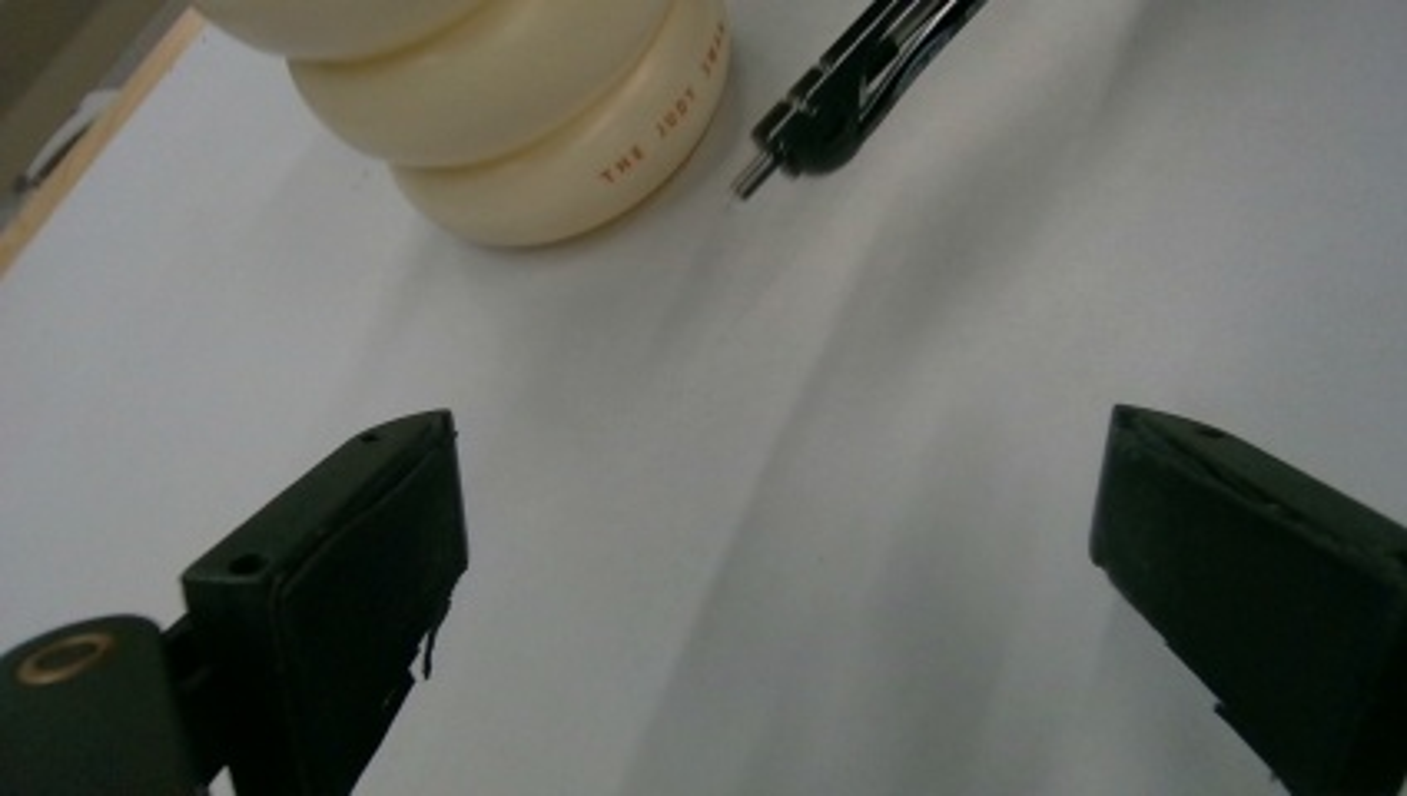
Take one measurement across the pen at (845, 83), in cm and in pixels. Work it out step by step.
Actual size ≈ 1.4 cm
Edges: (819, 59), (882, 118)
Apparent size = √((882 - 819)² + (118 - 59)²) = 86 px
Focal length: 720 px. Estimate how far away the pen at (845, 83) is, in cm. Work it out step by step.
Depth = focal length × actual size / apparent size = 720 × 1.4 / 86 = 11.7 cm
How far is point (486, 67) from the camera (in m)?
0.143
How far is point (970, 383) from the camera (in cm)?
14.4
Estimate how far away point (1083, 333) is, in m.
0.141
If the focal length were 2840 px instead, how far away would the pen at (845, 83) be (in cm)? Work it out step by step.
Depth = focal length × actual size / apparent size = 2840 × 1.4 / 86 = 46.2 cm
